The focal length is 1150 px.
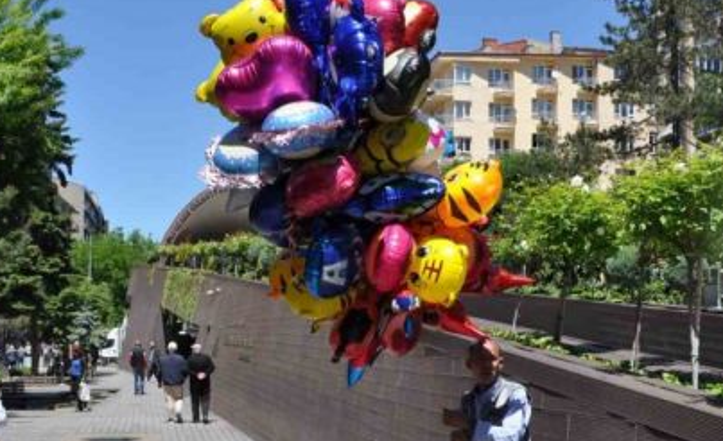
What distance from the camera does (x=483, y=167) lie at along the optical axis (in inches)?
251

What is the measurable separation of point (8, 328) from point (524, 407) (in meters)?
47.0

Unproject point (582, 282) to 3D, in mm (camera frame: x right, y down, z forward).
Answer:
(6266, 1757, 32553)

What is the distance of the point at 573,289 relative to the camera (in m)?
31.9

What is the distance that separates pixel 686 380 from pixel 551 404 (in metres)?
10.8

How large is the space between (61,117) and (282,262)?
102 ft

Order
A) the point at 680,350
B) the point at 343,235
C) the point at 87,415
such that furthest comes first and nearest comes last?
the point at 87,415 → the point at 680,350 → the point at 343,235

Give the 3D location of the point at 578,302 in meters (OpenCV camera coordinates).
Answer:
(5.24, 1.97, 27.67)

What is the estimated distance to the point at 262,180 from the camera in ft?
19.8

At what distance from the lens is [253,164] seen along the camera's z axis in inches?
235

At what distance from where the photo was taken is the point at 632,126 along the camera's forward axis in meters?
34.8

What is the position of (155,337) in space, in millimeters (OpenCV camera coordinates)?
(-10448, 5956, 58394)

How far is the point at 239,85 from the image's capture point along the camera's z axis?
5848 mm

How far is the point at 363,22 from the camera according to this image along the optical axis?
5.79m

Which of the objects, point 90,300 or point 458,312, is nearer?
point 458,312

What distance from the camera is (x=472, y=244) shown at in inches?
246

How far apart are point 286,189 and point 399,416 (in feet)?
18.0

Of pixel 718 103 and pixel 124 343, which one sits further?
pixel 124 343

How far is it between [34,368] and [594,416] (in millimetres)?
56261

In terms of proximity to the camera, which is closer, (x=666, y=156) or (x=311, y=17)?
(x=311, y=17)

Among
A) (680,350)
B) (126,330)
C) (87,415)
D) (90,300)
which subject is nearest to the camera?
(680,350)

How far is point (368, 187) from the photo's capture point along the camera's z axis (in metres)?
5.98

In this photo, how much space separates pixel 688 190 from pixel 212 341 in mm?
19021
